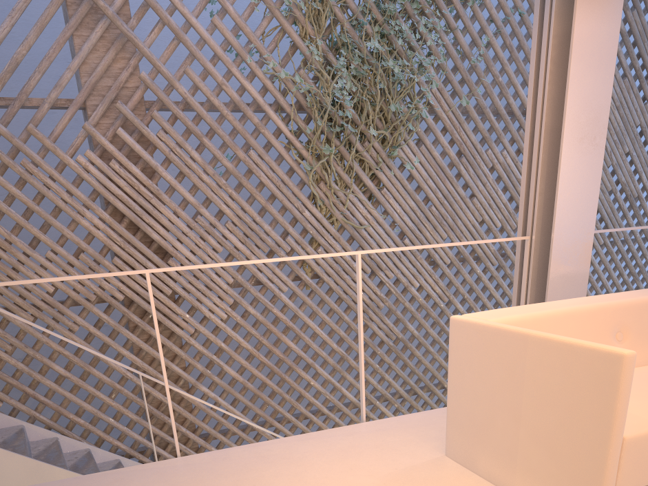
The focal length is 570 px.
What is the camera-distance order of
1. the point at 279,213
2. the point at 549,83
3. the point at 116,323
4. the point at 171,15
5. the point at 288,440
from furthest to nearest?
the point at 279,213 > the point at 171,15 > the point at 116,323 > the point at 549,83 > the point at 288,440

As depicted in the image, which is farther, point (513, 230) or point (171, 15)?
point (513, 230)

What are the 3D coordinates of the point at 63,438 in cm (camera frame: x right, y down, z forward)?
(-123, 85, 252)

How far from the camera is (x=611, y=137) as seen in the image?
13.7ft

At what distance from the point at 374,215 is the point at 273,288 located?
699mm

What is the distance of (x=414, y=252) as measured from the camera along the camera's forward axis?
347 cm

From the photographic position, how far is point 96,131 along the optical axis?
270 centimetres

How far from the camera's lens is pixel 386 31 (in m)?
3.35

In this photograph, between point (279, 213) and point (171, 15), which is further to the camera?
point (279, 213)

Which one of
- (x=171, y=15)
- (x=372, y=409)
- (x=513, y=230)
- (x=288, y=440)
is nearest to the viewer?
(x=288, y=440)

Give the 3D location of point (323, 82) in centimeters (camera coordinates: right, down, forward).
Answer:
(0, -69, 315)

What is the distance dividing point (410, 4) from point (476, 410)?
260 centimetres

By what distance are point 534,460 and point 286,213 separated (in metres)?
3.68

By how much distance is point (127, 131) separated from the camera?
2844 millimetres

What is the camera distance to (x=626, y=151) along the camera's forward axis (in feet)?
13.9

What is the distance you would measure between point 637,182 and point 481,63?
1.55 meters

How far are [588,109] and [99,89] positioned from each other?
1.95m

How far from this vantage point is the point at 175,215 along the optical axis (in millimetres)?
2897

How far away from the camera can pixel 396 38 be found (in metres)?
3.29

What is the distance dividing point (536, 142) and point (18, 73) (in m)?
3.31

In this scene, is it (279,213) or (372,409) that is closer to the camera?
(279,213)

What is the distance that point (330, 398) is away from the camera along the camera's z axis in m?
3.21

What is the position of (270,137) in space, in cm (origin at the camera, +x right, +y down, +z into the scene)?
(-25, -45, 306)
